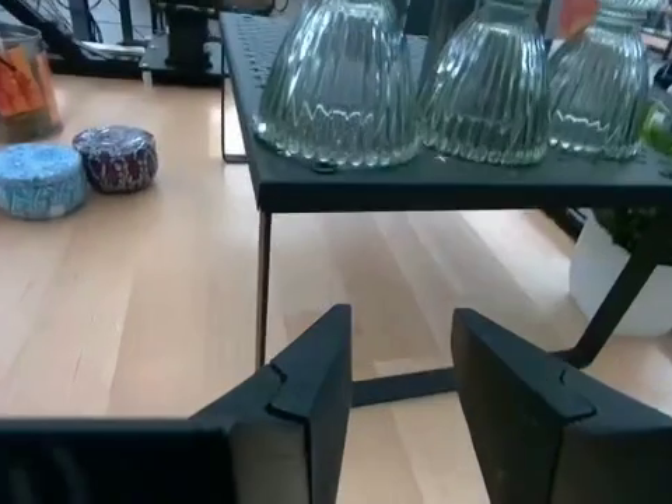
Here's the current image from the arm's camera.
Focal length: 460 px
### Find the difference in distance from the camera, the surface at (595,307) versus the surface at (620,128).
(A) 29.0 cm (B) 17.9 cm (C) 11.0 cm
C

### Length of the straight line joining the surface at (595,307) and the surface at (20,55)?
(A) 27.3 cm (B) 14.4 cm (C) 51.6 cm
C

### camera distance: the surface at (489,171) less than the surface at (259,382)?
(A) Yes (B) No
B

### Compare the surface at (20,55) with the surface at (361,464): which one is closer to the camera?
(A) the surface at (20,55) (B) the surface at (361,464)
B

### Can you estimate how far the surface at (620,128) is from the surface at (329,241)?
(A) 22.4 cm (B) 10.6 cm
A

